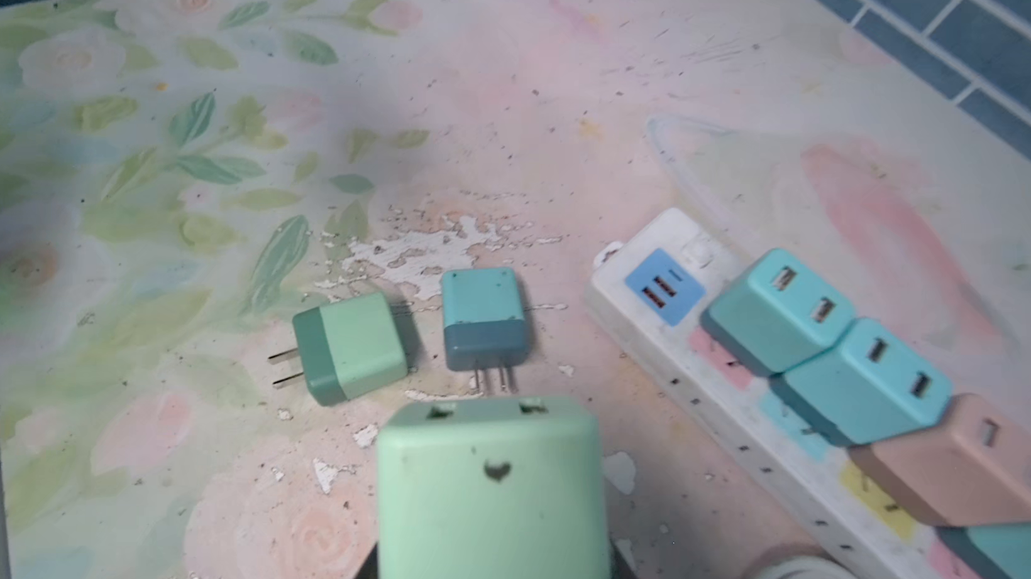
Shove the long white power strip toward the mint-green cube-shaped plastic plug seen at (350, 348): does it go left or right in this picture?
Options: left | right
left
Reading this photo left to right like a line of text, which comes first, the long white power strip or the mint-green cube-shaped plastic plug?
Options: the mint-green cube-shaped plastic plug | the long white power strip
the mint-green cube-shaped plastic plug
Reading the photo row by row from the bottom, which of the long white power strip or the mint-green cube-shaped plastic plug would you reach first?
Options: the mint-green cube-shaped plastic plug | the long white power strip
the long white power strip
